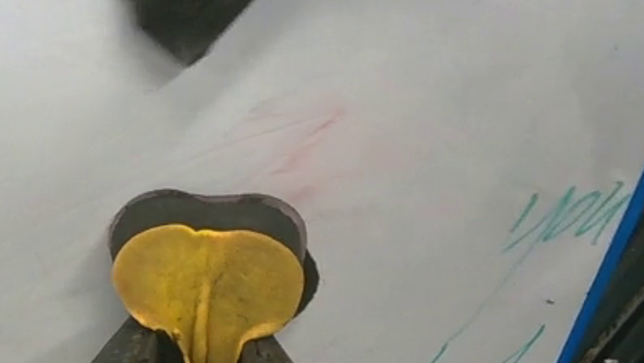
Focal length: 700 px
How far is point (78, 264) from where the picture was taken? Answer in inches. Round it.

5

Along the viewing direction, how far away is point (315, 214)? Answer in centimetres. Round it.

15

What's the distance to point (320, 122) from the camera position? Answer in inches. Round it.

6

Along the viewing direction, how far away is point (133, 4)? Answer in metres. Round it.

0.11

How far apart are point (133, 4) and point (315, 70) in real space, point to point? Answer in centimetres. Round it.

4

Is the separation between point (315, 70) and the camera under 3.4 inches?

no

